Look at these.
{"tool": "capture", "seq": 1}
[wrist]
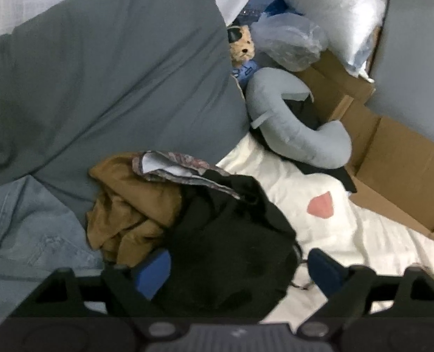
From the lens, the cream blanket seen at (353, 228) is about 0.495 m away.
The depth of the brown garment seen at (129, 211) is 0.359 m.
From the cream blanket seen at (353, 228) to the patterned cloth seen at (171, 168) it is 0.399 m.
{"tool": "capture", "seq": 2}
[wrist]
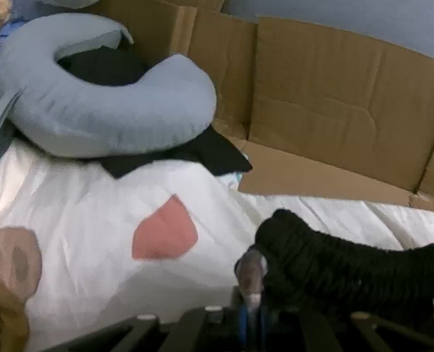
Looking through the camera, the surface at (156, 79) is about 0.363 m away.
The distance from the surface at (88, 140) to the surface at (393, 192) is 0.449 m.
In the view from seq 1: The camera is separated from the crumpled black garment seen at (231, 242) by 0.322 m.
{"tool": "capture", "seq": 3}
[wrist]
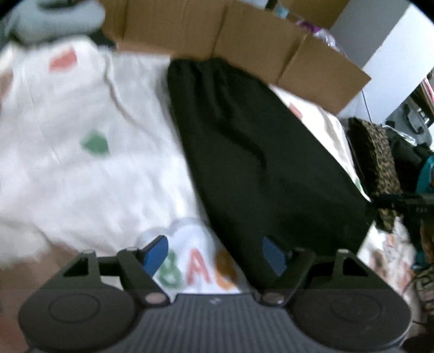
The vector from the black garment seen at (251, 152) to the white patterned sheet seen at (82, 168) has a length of 0.284 m.
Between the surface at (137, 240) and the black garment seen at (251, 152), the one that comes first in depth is the surface at (137, 240).
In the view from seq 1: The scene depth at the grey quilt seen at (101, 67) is 0.340 m.
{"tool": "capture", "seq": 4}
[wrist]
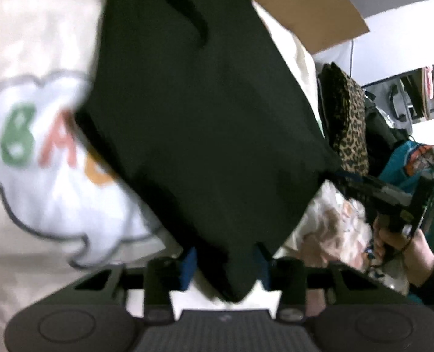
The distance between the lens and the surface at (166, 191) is 0.189 m.
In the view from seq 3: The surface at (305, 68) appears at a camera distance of 0.432 m.
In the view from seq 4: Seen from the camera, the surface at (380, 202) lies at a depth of 0.249 m.
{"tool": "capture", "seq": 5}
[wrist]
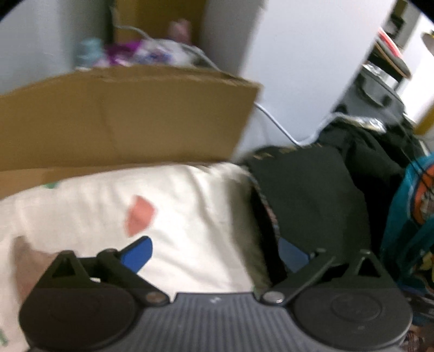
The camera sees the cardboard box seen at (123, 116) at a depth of 0.288 m.
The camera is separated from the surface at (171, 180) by 0.388 m.
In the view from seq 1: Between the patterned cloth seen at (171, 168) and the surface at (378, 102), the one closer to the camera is the patterned cloth seen at (171, 168).
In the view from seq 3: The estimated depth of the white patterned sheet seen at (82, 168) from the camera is 0.254 m.
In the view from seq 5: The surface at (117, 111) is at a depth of 0.278 m.
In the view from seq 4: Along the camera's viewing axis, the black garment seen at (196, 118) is 0.226 m out.
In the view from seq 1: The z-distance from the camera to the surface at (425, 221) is 0.551 m.
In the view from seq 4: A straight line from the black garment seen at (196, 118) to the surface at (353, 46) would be 0.593 m long.
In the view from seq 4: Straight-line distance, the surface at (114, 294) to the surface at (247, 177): 0.203 m.
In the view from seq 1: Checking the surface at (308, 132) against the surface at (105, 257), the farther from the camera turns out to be the surface at (308, 132).
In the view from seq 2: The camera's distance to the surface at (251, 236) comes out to 0.327 m.
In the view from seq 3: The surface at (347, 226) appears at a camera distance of 0.337 m.
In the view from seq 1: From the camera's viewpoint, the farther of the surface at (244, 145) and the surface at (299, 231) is the surface at (244, 145).
